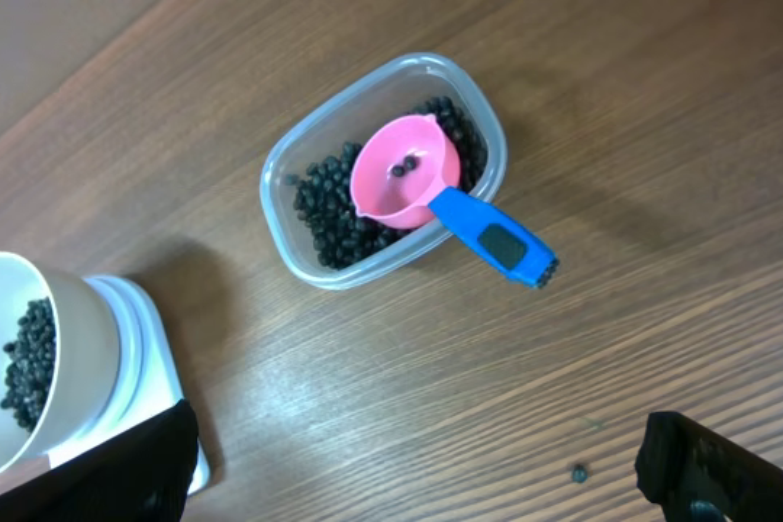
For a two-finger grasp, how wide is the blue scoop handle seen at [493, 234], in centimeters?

around 2.5 cm

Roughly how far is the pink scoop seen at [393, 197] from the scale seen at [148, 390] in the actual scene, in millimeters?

around 268 mm

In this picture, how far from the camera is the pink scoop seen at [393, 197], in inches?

around 13.0 in

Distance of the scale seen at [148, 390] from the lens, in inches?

around 15.4 in

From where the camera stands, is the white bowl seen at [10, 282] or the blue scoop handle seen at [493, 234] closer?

the blue scoop handle

